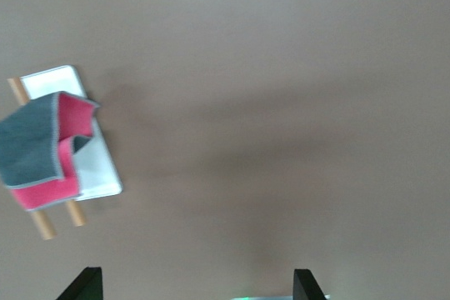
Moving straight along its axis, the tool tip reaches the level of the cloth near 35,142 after 30 cm.
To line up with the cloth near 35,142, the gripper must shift left.
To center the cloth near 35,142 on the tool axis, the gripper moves 25 cm to the left and 5 cm up.
